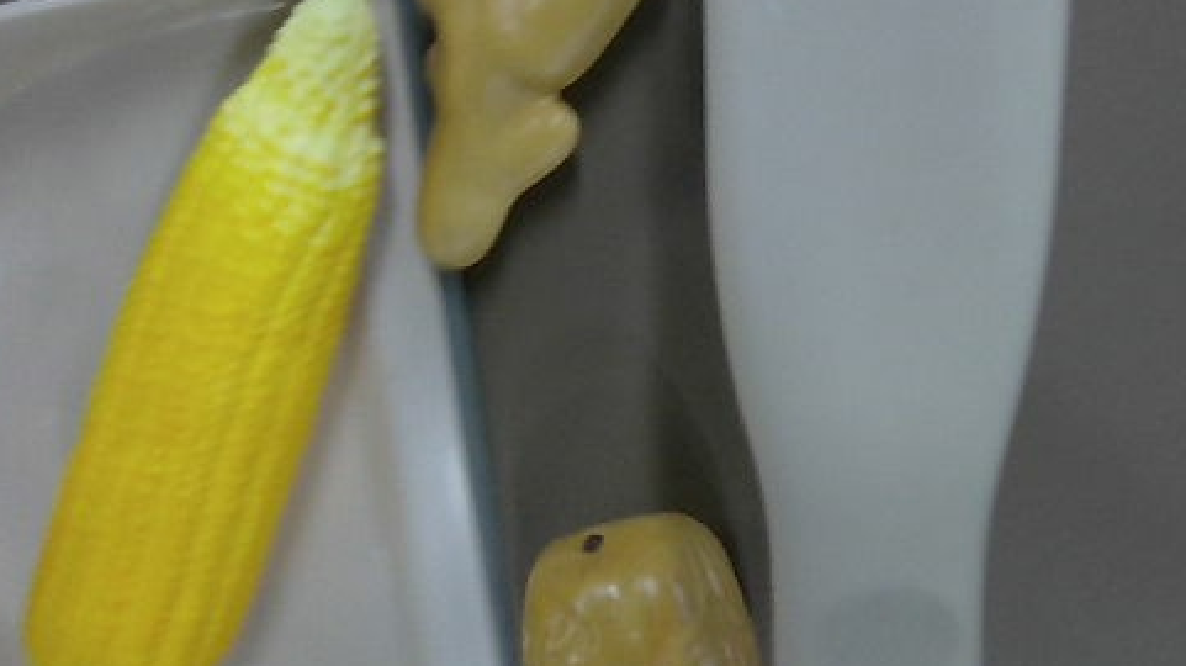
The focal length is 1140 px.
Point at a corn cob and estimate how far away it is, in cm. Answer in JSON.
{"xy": [228, 334], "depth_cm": 24.9}
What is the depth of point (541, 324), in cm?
29.1
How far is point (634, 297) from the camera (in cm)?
28.8
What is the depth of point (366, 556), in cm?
29.7
